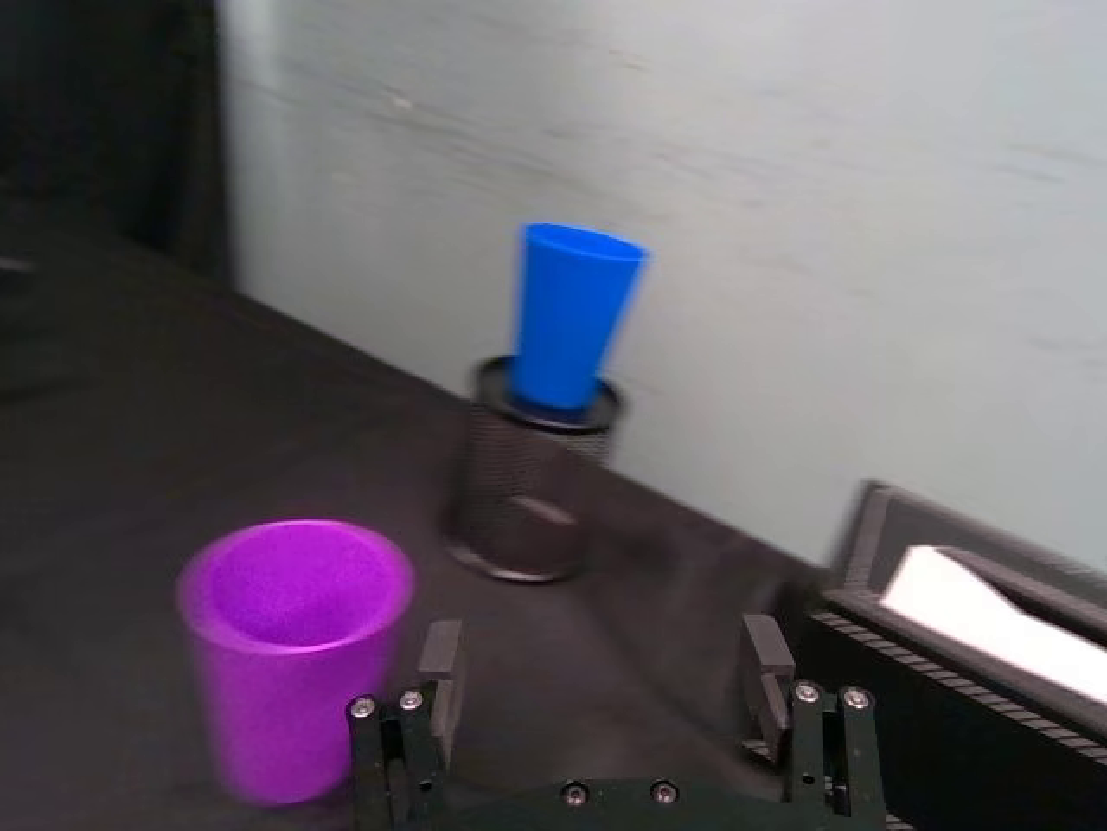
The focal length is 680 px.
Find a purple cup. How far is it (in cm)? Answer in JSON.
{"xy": [298, 650], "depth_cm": 18.7}
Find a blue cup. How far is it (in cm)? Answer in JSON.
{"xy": [571, 322], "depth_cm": 32.2}
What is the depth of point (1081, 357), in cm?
59.2
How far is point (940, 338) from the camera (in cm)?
64.0
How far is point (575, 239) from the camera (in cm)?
35.6
